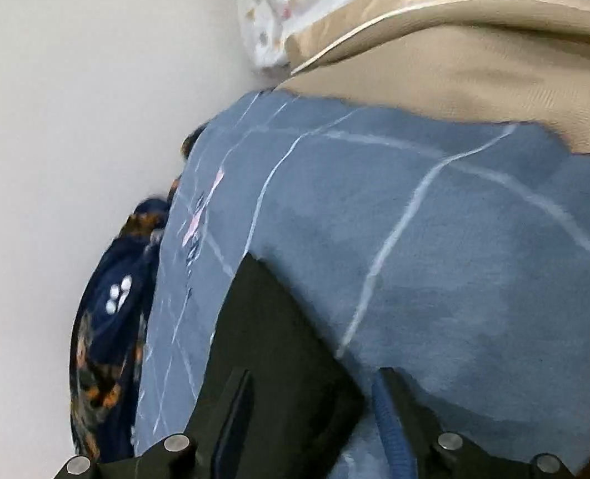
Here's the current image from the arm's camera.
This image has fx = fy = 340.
Comparing how far the spot at (21, 321) and the spot at (420, 144) are from the camera, the farther is the spot at (21, 321).
In this image, the depth of the spot at (522, 275) is roughly 96 millimeters.
The range from the camera to the spot at (464, 235) is 119 millimeters.
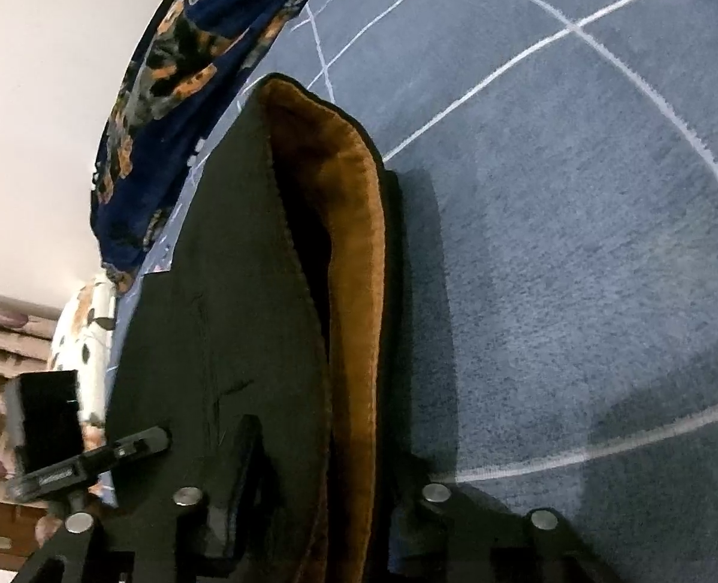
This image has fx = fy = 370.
Comparing how far the spot at (15, 305) and the spot at (121, 277) are from the camera, the farther is the spot at (15, 305).
In this image, the depth of the spot at (115, 169) is roughly 472 millimeters.
The range from the camera to the spot at (17, 260) is 762 millimeters.
